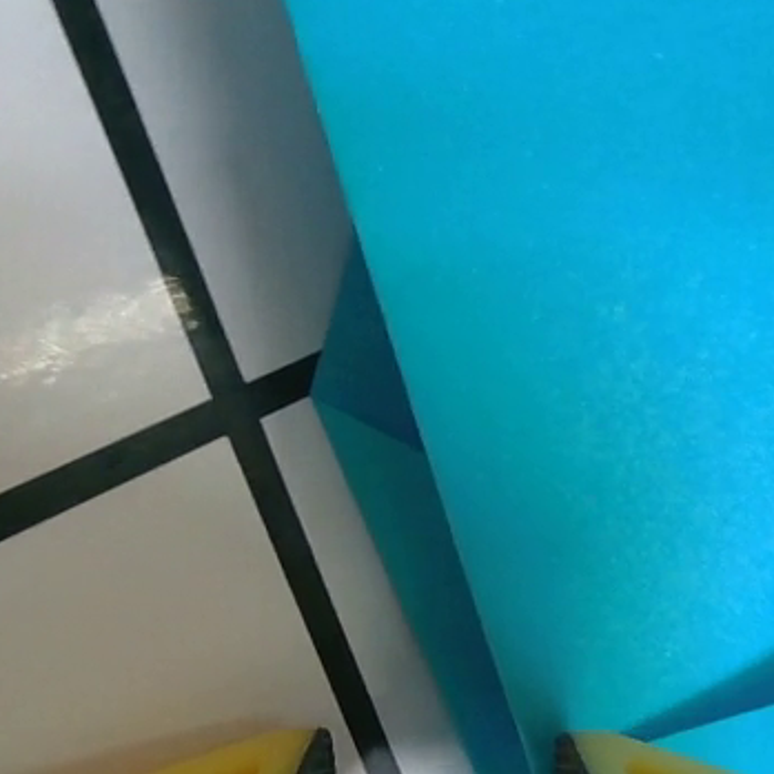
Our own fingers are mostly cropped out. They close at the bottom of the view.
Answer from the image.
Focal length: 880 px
Prompt: Report fingertip-to-creased teal-blue paper sheet seen at (x=750, y=214) range.
Response: 2.5 in

